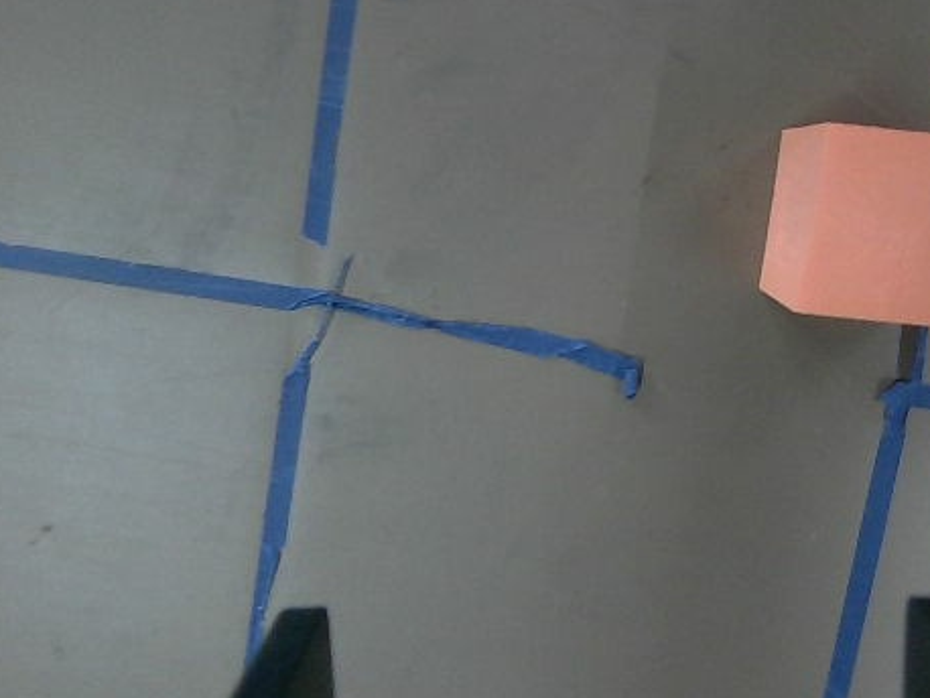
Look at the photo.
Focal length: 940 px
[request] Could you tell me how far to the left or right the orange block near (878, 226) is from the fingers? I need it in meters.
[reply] 0.095 to the right
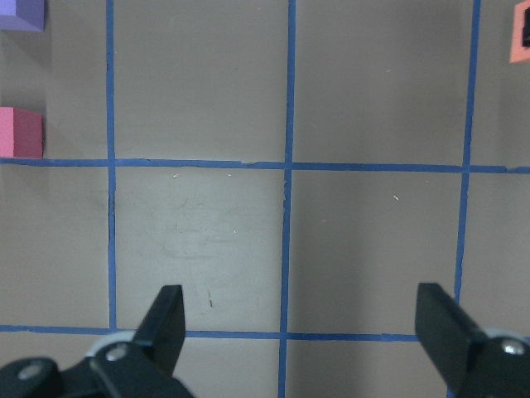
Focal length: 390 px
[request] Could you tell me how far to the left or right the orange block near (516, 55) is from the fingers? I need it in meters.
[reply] 0.239 to the right
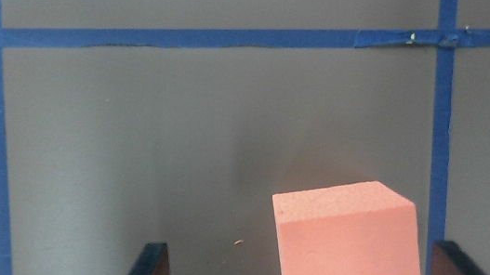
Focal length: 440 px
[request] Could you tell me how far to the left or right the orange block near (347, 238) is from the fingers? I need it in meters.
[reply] 0.022 to the right
